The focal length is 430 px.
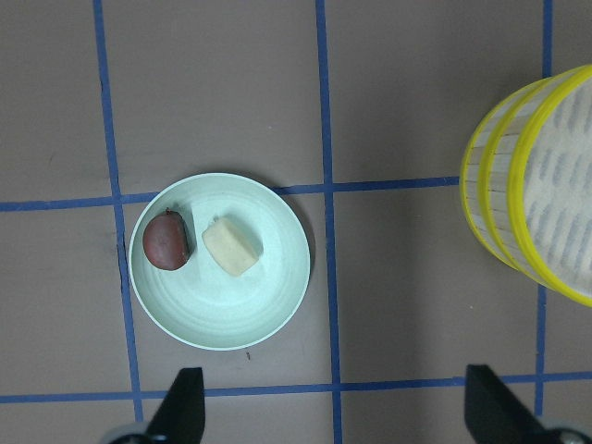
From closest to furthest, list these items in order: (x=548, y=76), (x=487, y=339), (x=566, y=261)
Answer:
(x=566, y=261)
(x=548, y=76)
(x=487, y=339)

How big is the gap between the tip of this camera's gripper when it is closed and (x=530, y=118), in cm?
31.5

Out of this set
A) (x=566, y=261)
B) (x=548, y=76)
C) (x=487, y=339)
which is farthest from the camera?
(x=487, y=339)

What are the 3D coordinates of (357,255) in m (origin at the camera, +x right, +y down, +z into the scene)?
(0.069, 0.037, 0.499)

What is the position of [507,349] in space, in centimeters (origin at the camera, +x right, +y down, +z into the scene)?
(24.8, 14.9, 51.0)

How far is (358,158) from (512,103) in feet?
0.533

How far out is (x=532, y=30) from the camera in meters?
0.464

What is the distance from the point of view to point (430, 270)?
499mm

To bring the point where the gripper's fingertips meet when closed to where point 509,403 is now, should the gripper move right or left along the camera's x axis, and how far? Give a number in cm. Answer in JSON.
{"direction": "right", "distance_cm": 4.6}

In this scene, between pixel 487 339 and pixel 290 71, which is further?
pixel 487 339

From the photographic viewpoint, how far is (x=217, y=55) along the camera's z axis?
47.3 centimetres

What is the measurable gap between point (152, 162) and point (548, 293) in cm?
48.4

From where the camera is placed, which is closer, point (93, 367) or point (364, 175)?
point (364, 175)

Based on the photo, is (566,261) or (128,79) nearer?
(566,261)

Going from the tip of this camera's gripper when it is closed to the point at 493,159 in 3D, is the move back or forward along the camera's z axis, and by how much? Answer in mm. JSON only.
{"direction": "forward", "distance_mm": 243}

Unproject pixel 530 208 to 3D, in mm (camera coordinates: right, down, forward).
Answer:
(216, -14, 400)

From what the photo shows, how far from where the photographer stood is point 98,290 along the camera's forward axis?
509mm

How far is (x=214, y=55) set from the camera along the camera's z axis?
1.552 feet

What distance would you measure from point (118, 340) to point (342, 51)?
42.5cm

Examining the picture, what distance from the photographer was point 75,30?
18.57 inches

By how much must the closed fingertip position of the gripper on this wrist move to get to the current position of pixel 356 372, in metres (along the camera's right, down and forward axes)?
(0.058, 0.121, 0.357)

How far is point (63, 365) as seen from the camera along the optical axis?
1.710 ft

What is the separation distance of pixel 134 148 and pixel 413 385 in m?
0.430

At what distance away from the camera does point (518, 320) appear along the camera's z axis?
0.505m

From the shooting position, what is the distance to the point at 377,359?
20.24 inches

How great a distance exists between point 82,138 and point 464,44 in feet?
1.435

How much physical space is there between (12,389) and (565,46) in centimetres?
76.0
